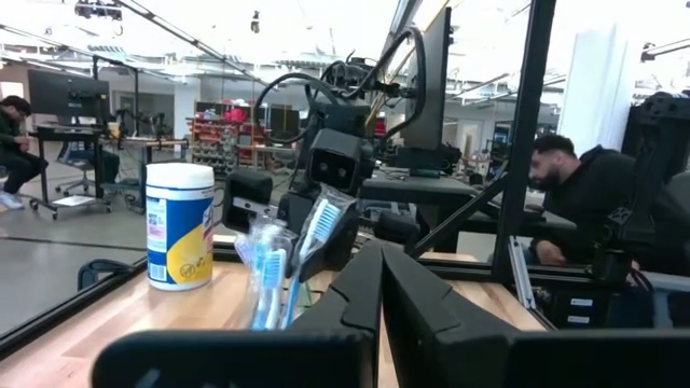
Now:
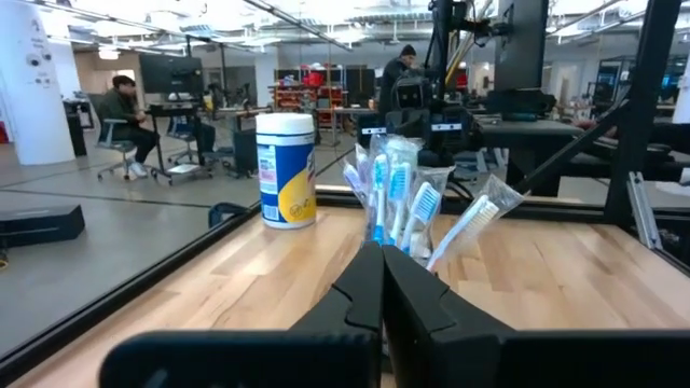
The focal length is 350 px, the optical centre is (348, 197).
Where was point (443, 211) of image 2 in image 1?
hidden
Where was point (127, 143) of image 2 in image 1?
[0, 169]
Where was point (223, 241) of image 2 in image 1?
[95, 307]
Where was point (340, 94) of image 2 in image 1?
[263, 132]
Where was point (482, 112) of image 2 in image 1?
[393, 164]
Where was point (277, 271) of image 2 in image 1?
hidden
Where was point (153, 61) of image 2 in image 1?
[46, 79]
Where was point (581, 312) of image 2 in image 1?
hidden
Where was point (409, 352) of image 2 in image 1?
on the gripper
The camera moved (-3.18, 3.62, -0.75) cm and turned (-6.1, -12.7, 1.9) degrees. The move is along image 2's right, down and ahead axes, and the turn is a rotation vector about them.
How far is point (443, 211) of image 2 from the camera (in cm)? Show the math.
Same point in image 1: hidden, so can't triangulate
Depth: about 65.5 cm
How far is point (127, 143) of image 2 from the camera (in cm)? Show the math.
Same point in image 1: (0, 169)
Lens distortion: small
Without the rotation = (0, 169) rotated by (6.1, 12.7, -1.9) degrees = (124, 147)
Parallax in y = 147 - 143 = 4 px, too small to triangulate
Depth: about 382.6 cm
